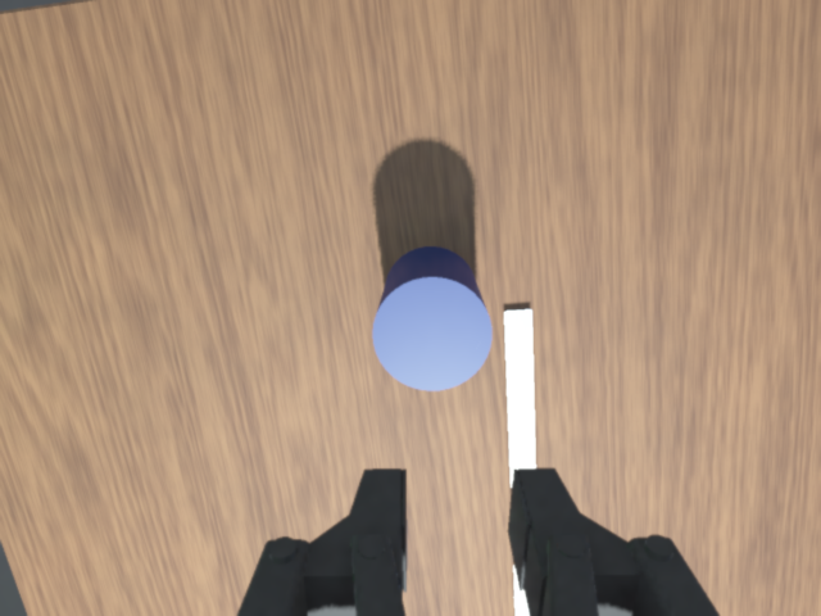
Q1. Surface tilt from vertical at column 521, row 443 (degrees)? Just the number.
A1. 90

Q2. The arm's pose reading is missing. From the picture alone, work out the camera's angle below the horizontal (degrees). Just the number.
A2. 74

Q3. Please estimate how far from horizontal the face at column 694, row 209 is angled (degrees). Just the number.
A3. 0

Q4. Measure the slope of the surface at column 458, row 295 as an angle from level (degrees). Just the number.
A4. 0

